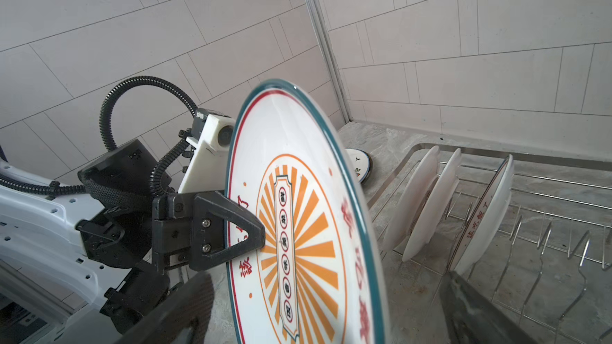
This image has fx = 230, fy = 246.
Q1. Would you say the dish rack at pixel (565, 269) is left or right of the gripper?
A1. Measured against the claw, the dish rack at pixel (565, 269) lies right.

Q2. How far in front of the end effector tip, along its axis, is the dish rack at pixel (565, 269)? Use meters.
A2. The forward distance from the fingertips along the gripper's pointing direction to the dish rack at pixel (565, 269) is 0.15 m.

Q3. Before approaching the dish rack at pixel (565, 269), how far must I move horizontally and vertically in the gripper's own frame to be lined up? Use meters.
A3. To line the gripper up with the dish rack at pixel (565, 269) in its own frame, it should move 0.34 m to the right and 0.19 m down.

